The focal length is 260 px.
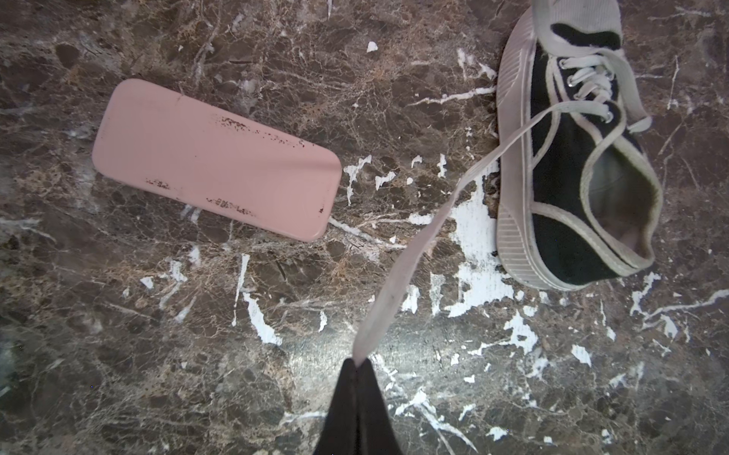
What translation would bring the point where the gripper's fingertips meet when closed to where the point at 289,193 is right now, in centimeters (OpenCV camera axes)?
(-4.6, -7.4, 9.2)

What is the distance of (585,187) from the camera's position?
17.3cm

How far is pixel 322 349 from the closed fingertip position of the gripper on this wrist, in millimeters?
136

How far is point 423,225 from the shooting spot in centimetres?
23.2

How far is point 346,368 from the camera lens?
0.086m

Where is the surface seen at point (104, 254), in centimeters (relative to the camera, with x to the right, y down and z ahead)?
(-19.4, 2.0, 19.8)

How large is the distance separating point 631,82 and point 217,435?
1.413 ft

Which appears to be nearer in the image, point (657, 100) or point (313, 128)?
point (313, 128)

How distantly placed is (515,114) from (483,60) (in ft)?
0.207

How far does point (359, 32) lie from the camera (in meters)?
0.225

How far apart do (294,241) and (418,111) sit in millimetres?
155

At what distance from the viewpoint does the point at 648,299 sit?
0.861 ft

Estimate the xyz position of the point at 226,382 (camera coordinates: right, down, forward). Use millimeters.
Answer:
(-105, 119, 209)

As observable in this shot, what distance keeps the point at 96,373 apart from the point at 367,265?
0.225 metres

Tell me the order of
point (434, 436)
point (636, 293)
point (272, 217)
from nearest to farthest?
1. point (272, 217)
2. point (434, 436)
3. point (636, 293)

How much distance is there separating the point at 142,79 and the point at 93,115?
45 millimetres

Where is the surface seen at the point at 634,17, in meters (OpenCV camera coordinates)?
(0.289, -0.202, 0.262)

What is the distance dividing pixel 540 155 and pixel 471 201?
61mm

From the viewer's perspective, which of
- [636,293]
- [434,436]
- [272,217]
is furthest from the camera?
[636,293]

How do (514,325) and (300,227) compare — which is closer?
(300,227)

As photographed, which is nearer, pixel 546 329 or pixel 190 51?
pixel 190 51

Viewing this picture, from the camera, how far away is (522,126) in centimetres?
21.1

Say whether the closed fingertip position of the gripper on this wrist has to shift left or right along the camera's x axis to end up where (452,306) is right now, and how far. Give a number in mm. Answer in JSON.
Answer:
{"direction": "right", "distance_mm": 91}

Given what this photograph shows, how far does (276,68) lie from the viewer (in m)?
0.216

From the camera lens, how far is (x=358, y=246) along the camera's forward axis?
0.734 feet

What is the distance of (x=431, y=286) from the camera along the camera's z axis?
0.762 ft

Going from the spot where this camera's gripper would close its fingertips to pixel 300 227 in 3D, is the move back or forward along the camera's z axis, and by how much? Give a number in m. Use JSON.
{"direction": "forward", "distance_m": 0.093}
